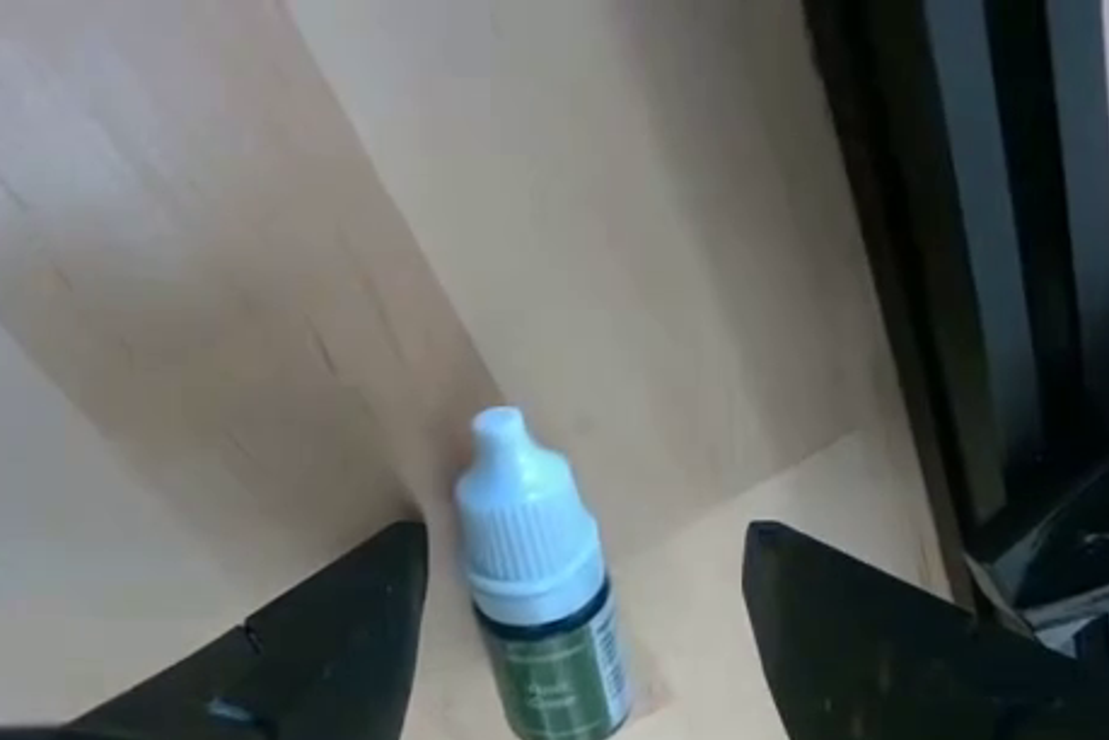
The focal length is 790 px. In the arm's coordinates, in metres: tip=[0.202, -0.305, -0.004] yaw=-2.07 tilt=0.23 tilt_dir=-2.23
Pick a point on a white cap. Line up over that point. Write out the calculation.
White cap: pixel (535, 588)
Spot straight below the gripper: (602, 570)
Gap right in the image ~ -0.010 m
Gap up in the image ~ 0.002 m
Image right, in the arm's axes = (cos(yaw), sin(yaw)) = (cos(-2.07), sin(-2.07)) = (-0.479, -0.878)
Image up, in the arm's axes = (-sin(yaw), cos(yaw)) = (0.878, -0.479)
Move = gap right * image right + gap up * image up = -0.010 * (-0.479, -0.878) + 0.002 * (0.878, -0.479) = (0.007, 0.008) m
Target = tip + move = (0.202, -0.305) + (0.007, 0.008) = (0.209, -0.297) m
Distance to move = sqrt(0.007**2 + 0.008**2) = 0.011 m
Lined up already (within 0.02 m)? 0.011 < 0.02, so yes
